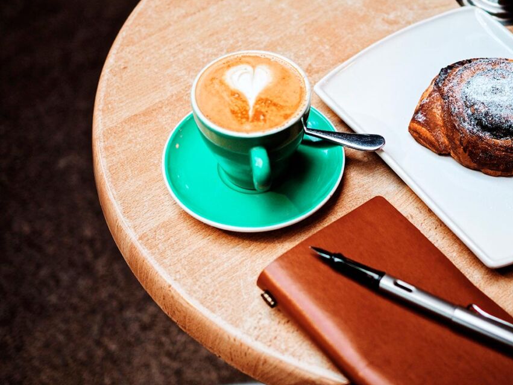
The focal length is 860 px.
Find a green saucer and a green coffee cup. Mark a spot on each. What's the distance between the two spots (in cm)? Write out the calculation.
Green saucer: pixel (251, 207), depth ~ 60.4 cm
Green coffee cup: pixel (252, 146), depth ~ 56.4 cm
Offset across the image ~ 4.2 cm
Depth offset = 60.4 - 56.4 = 4.0 cm
Distance = sqrt(offset across the image**2 + depth offset**2) = sqrt(4.2**2 + 4.0**2) = 5.8 cm
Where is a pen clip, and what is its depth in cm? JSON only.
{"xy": [504, 322], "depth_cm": 53.8}
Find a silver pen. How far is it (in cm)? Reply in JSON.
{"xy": [442, 306], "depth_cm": 54.0}
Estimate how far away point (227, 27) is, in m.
0.743
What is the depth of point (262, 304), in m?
0.576
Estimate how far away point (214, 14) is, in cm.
75.3
